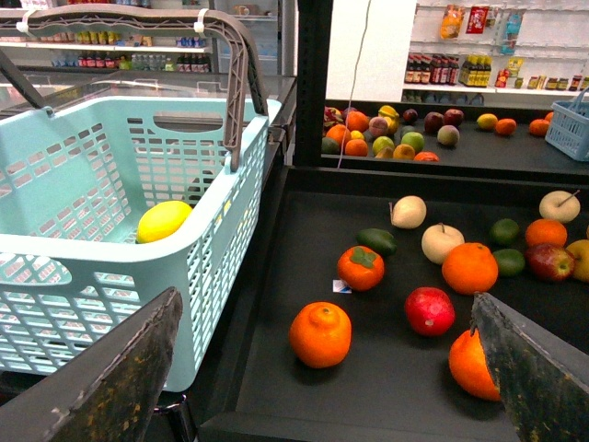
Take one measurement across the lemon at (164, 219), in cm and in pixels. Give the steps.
Actual size ≈ 7.8 cm
Edge pixels: (136, 238), (187, 204)
Size in the image = √((187 - 136)² + (238 - 204)²) = 61 px
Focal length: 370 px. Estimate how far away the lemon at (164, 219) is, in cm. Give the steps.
Distance from the camera = focal length × actual size / size in the image = 370 × 7.8 / 61 = 47.3 cm
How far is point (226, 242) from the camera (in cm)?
37.2
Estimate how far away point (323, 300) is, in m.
0.67
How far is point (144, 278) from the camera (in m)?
0.23
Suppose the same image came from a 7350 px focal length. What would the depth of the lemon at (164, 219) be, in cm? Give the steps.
Distance from the camera = focal length × actual size / size in the image = 7350 × 7.8 / 61 = 939.8 cm
